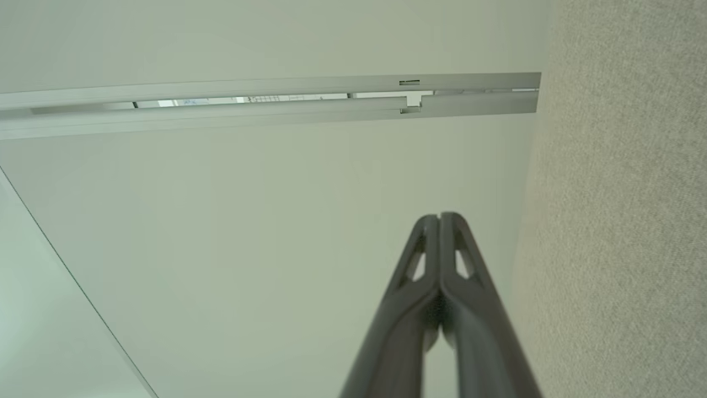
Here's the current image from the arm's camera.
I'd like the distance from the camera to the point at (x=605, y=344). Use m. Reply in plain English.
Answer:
The camera is separated from the point at (x=605, y=344) by 0.245 meters.
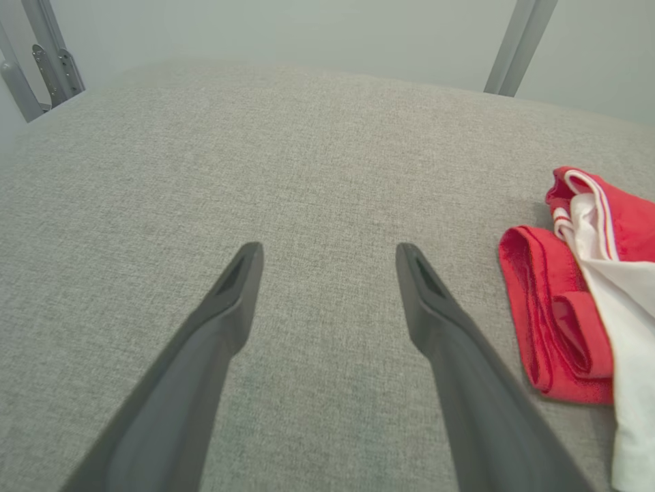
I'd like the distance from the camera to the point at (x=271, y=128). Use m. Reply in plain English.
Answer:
The camera is separated from the point at (x=271, y=128) by 0.272 meters.
